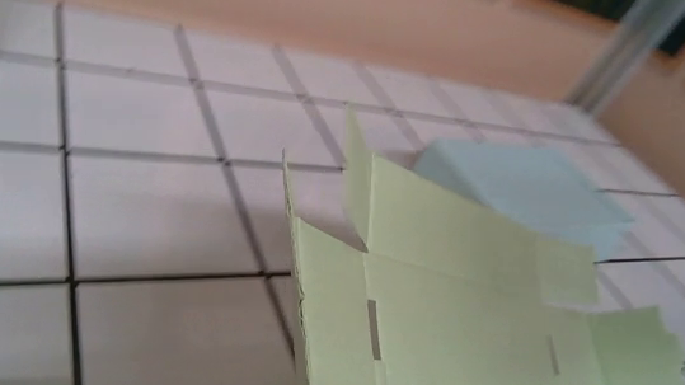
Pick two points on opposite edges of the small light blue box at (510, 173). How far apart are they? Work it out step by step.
Real span ≈ 17.1 cm
Edge pixels: (439, 140), (627, 229)
Span in the image = √((627 − 439)² + (229 − 140)²) = 208 px
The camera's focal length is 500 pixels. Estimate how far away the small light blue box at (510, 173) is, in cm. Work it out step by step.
Distance = focal length × real span / span in the image = 500 × 17.1 / 208 = 41.1 cm
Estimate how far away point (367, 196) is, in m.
0.185
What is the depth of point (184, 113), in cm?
36.7
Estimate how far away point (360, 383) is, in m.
0.153
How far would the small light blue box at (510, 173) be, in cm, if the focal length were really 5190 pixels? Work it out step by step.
Distance = focal length × real span / span in the image = 5190 × 17.1 / 208 = 426.7 cm
